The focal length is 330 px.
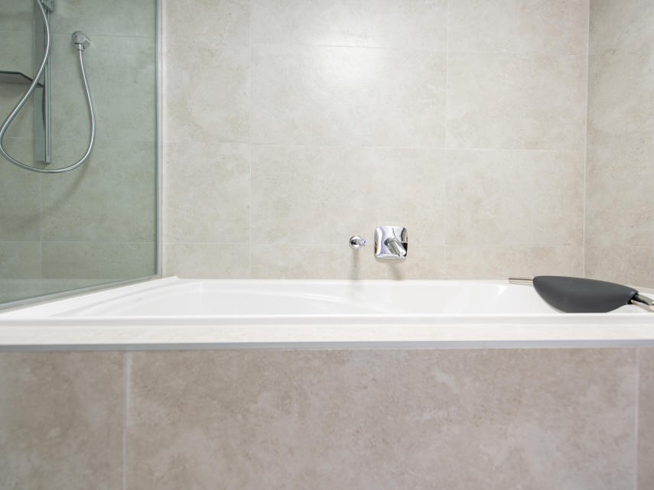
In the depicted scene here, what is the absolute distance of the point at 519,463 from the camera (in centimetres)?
53

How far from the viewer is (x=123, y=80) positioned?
1.21 meters

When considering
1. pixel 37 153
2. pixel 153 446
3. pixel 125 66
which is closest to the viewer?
pixel 153 446

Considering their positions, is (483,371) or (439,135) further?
(439,135)

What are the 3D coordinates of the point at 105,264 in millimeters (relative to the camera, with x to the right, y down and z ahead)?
(-736, 63, 1121)

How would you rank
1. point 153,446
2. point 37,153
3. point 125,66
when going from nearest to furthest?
point 153,446, point 37,153, point 125,66

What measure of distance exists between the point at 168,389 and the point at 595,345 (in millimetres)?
690

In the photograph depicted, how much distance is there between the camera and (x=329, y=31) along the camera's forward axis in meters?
1.36

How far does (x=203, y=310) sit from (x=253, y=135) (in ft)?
2.37

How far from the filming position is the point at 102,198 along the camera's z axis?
112cm

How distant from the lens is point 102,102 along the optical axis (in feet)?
3.64

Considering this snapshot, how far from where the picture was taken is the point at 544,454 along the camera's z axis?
1.73 ft

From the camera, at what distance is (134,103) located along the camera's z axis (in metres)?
1.25

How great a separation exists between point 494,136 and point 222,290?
50.5 inches

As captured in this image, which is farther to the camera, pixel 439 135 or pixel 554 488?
pixel 439 135

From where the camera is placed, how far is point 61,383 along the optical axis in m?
0.52

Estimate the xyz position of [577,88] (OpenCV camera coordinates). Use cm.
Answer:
(109, -68, 141)

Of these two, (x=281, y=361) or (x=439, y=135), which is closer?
(x=281, y=361)

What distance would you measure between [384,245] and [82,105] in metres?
1.09

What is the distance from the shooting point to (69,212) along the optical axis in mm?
984

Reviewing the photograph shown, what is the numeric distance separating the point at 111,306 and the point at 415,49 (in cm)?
143

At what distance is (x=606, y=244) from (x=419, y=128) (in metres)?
0.90

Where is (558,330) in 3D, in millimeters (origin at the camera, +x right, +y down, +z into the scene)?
(414, 153, 578)
